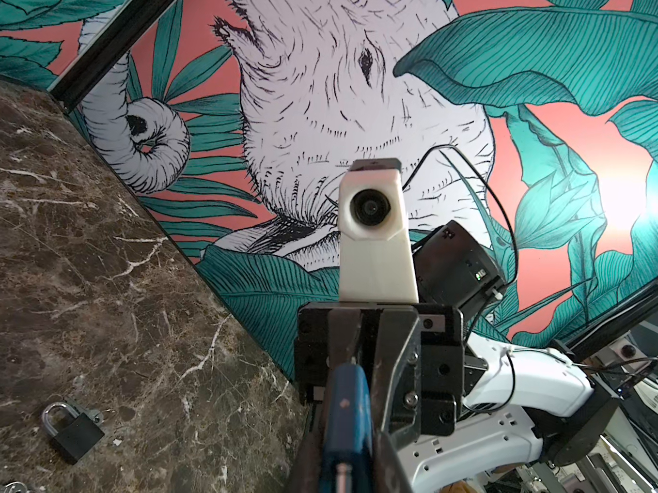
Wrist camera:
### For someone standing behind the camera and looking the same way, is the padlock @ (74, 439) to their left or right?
left

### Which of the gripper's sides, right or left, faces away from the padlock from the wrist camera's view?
right

